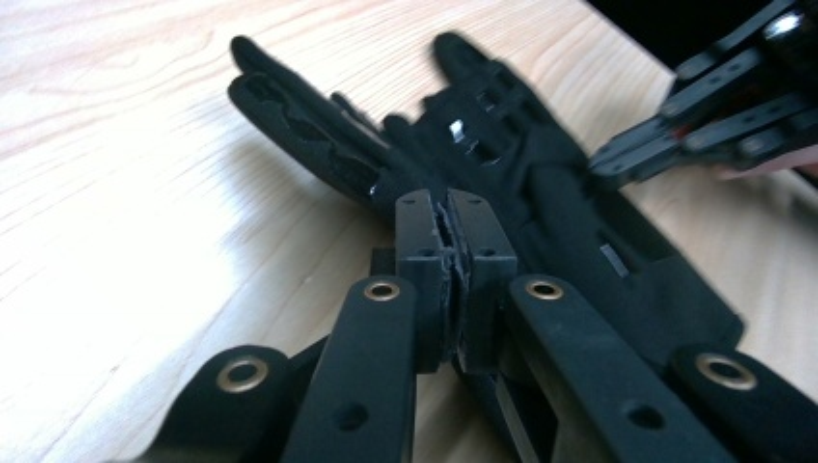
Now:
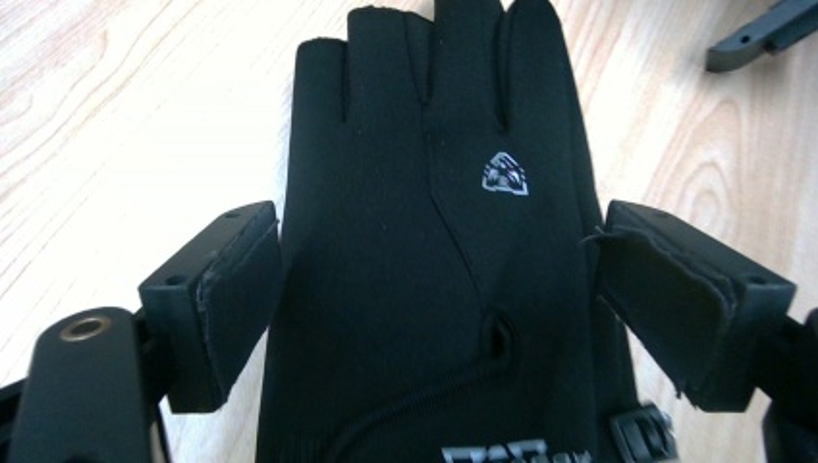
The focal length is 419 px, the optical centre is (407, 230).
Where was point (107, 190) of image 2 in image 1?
[179, 146]
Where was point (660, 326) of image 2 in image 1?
on the gripper
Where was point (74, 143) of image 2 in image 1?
[162, 102]
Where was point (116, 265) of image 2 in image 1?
[170, 208]
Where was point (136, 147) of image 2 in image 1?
[213, 122]
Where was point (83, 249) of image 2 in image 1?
[145, 186]
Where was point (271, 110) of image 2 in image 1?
hidden
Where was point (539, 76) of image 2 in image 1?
[540, 175]
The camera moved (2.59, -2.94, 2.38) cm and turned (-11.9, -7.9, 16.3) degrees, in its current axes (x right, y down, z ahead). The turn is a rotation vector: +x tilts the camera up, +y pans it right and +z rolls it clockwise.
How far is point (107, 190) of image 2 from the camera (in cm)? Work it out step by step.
Match in image 1: (179, 146)
Lens distortion: small
With the camera's turn undone = (179, 146) rotated by (11.9, 7.9, -16.3) degrees = (214, 121)
Disparity in x = 214 − 107 = 107 px
Pixels from centre = 214 − 407 = -193 px
Depth = (focal length × move right − pixels from centre × move ahead) ÷ disparity = (419 × 2.59 − (-193) × 2.38) ÷ 107 = (1085.21 − (-459.34)) ÷ 107 = 1544.55 ÷ 107 = 14.4 cm
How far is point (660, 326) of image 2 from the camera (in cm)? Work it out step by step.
Match in image 1: it moves with the camera, so can't triangulate
Depth by eye ≈ 8.0 cm
